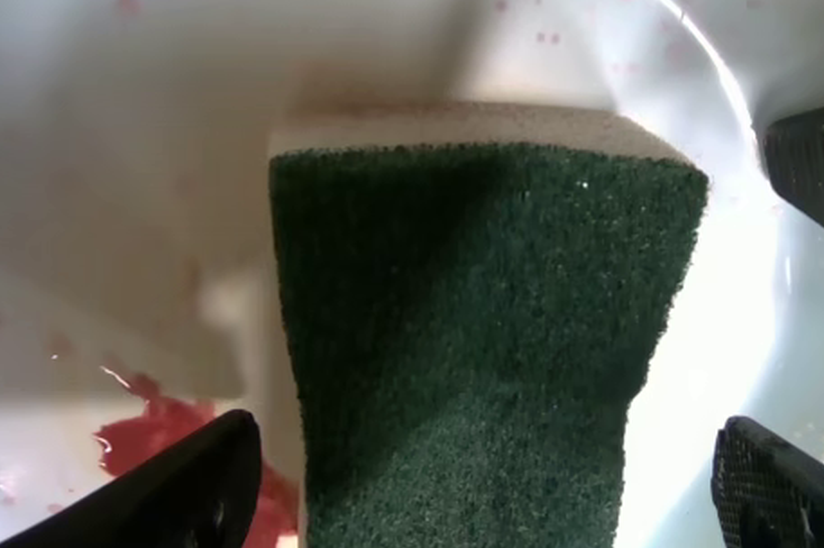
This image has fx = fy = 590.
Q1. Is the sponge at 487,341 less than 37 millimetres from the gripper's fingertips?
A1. Yes.

